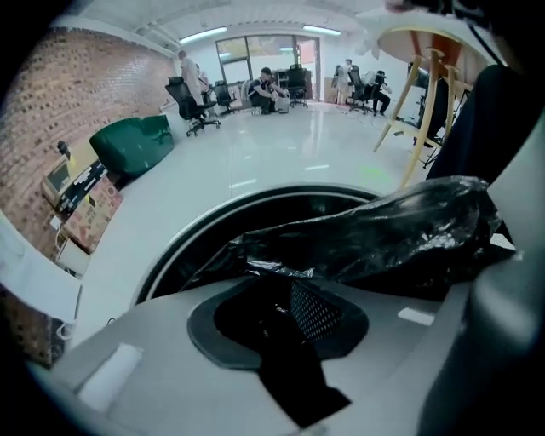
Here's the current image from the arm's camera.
the spot at pixel column 358, row 130 range from camera	1185 mm
the spot at pixel column 270, row 135-to-spot at pixel column 352, row 121 depth gap	392 mm
depth reading for the spot at pixel column 311, row 301	74 mm
farther target (the spot at pixel column 215, row 154, the spot at pixel column 278, row 152)	the spot at pixel column 215, row 154
the spot at pixel column 329, row 145 depth estimate	888 mm
est. distance the spot at pixel column 215, row 154 to the spot at pixel column 352, row 121	2006 mm
the spot at pixel column 270, row 135 distance from the spot at pixel column 329, row 145	573 mm
